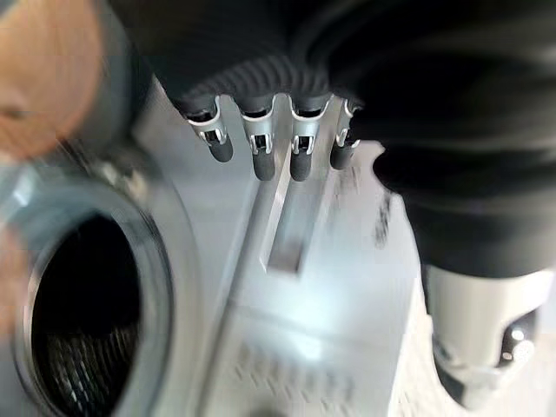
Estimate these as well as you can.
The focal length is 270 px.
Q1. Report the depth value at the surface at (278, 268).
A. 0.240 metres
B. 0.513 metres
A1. A

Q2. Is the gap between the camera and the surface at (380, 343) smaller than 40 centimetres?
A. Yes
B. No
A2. A

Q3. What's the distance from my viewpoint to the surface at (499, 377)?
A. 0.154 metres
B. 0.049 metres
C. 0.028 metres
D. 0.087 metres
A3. D

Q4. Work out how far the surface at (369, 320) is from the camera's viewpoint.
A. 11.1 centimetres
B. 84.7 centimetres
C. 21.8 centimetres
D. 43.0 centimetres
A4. C

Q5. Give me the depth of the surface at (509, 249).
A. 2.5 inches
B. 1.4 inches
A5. A

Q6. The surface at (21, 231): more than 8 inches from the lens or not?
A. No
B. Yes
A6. B

